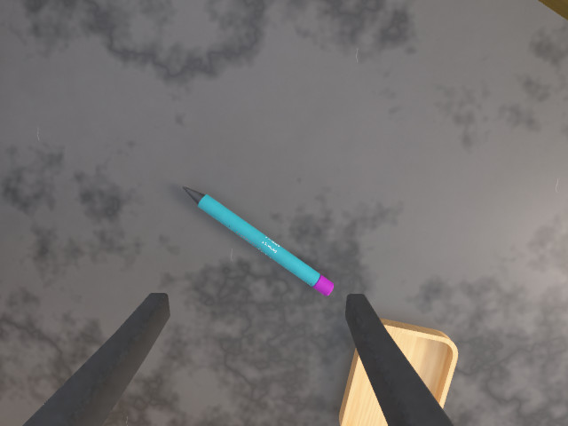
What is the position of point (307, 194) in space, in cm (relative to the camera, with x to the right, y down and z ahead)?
(1.9, -1.5, 23.2)

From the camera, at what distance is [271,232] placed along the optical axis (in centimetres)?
23.7

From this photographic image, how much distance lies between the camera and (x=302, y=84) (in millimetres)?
222

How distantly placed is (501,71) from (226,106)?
0.21 metres

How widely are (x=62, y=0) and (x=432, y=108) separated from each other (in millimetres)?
296

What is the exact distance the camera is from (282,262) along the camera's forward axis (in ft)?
0.74

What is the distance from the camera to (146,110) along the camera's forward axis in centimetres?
22.9

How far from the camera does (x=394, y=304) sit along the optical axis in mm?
240

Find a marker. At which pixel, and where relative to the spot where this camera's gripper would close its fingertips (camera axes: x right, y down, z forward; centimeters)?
(261, 241), offset (-0.4, -2.5, 7.8)

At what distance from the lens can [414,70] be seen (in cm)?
21.8

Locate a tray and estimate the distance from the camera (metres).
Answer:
(423, 357), 0.241 metres

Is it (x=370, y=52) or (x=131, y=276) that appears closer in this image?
(x=370, y=52)

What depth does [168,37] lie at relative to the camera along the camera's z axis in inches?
8.75

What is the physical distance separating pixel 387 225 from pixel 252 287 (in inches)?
4.80

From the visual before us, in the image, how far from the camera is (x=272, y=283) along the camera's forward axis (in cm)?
24.2

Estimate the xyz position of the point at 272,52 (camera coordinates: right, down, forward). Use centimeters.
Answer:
(-0.9, -12.2, 22.1)

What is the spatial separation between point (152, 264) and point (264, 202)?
10.9cm
